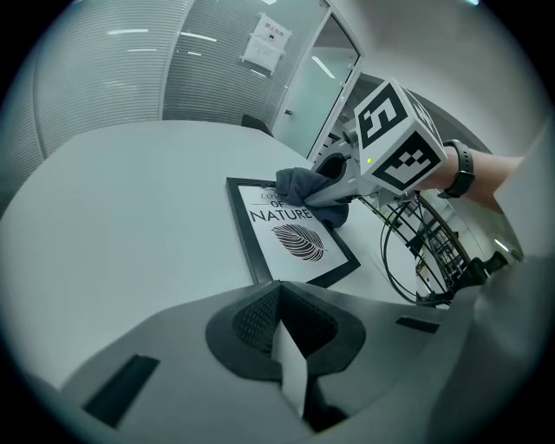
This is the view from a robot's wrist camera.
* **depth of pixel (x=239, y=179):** 8.1 inches
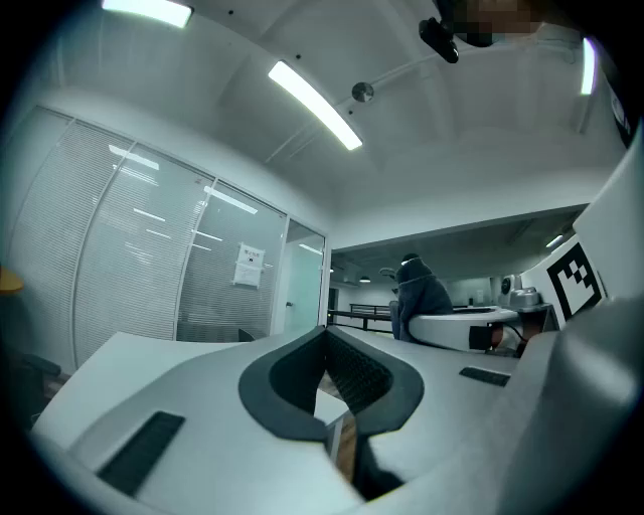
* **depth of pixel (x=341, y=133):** 58.4 inches
